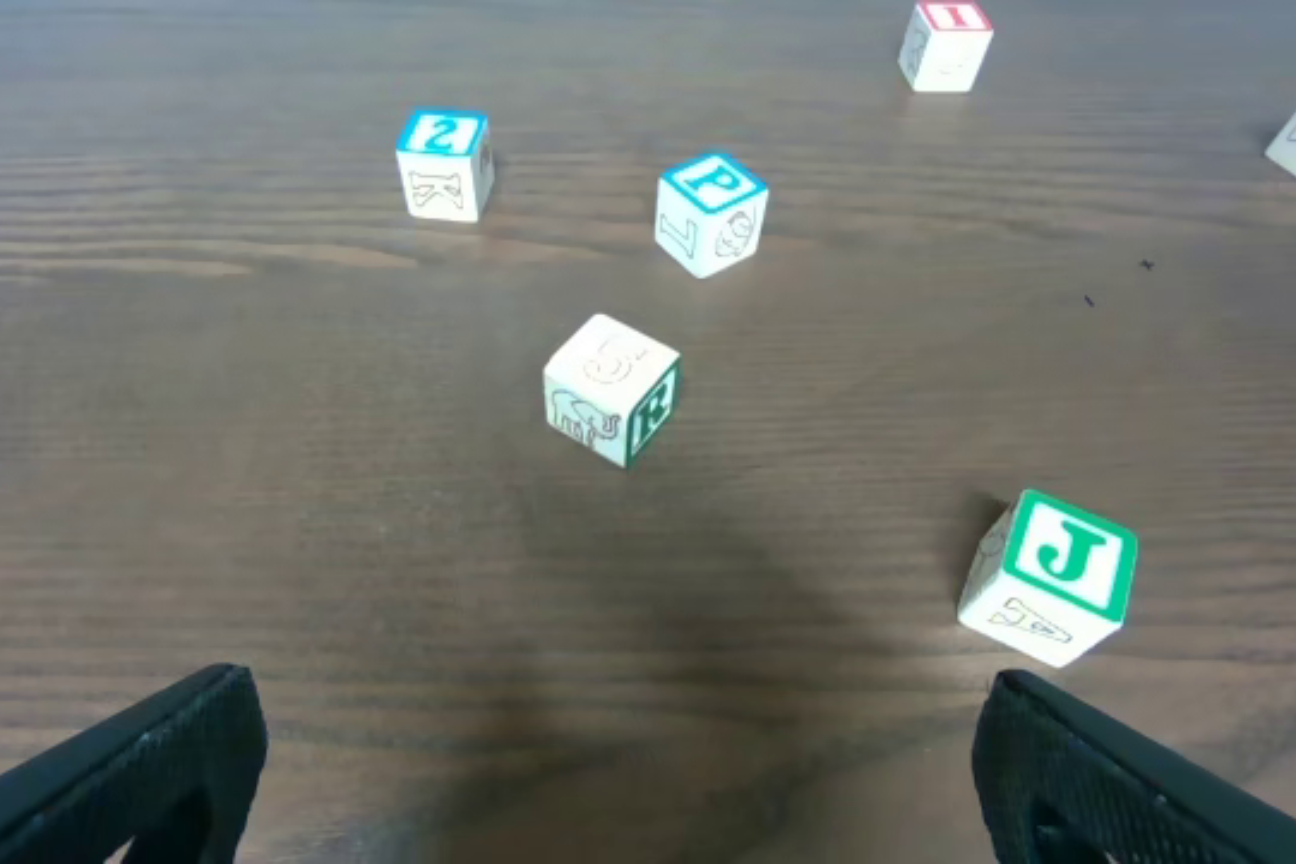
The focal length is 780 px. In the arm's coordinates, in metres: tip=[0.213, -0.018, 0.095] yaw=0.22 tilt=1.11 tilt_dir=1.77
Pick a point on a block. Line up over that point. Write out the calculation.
Block: pixel (1052, 572)
Where the gripper would land: (595, 857)
Offset right in the picture ~ 0.113 m
Offset up in the picture ~ 0.060 m
Picture right, in the arm's axes = (cos(yaw), sin(yaw)) = (cos(0.22), sin(0.22)) = (0.976, 0.218)
Picture up, in the arm's axes = (-sin(yaw), cos(yaw)) = (-0.218, 0.976)
Move = offset right * picture right + offset up * picture up = 0.113 * (0.976, 0.218) + 0.060 * (-0.218, 0.976) = (0.097, 0.083) m
Goal = tip + move = (0.213, -0.018) + (0.097, 0.083) = (0.310, 0.065) m
Distance to move = sqrt(0.097**2 + 0.083**2) = 0.128 m
Lined up already (within 0.02 m)? 0.128 >= 0.02, so no
